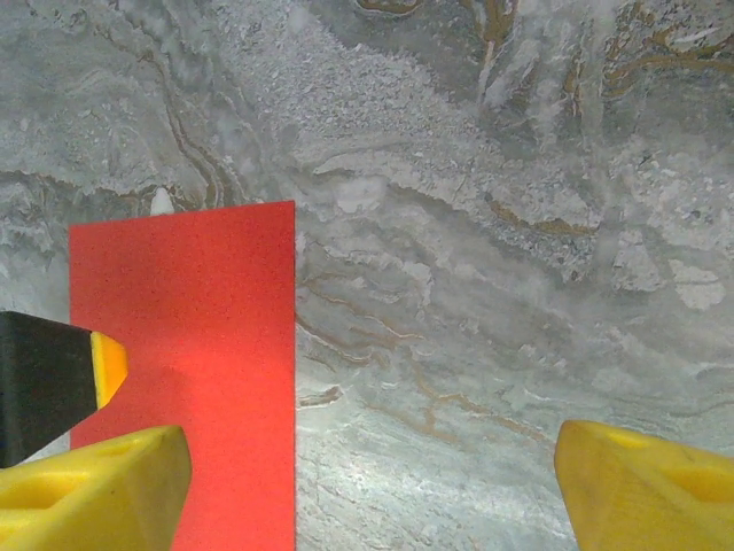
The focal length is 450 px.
Q1. For this image, determine the depth of the spot at (560,371). Give it in centimetres. Reply in plain English.
A1. Estimated at 15.5 centimeters.

Q2. how much farther is the spot at (359,36) compared to the spot at (537,56)
Give it in centimetres. Reply in plain English.
A2. Close to 3.6 centimeters.

Q3. Please tell me whether the spot at (499,301) or the spot at (90,497) is farther from the camera. Reply in plain English.
A3. Farther: the spot at (499,301)

Q4. Work out how far the spot at (549,431) is from the camera's viewpoint. Give it in centimetres. Reply in plain English.
A4. Depth: 15.6 centimeters.

Q5. Camera distance of the spot at (15,411) (centimetres)? Reply in plain English.
A5. Its depth is about 16.9 centimeters.

